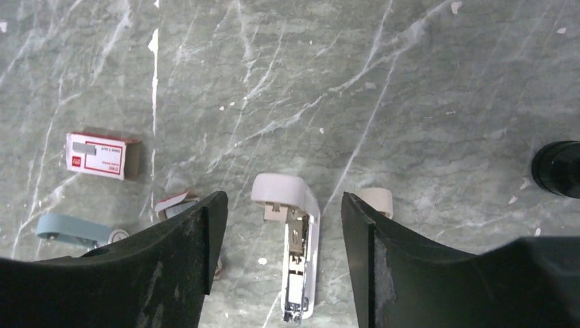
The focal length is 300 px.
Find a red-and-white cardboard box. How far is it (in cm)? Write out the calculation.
Pixel: (101, 155)
Edge pixels: (65, 150), (139, 161)
Size in the image = sqrt((139 - 65)**2 + (161 - 150)**2) = 75 px
Real size ~ 7.4 cm
Distance = focal length * real size / size in the image = 300 * 7.4 / 75 = 29.6 cm
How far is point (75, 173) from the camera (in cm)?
30.6
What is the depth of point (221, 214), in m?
0.143
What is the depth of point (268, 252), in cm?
27.3
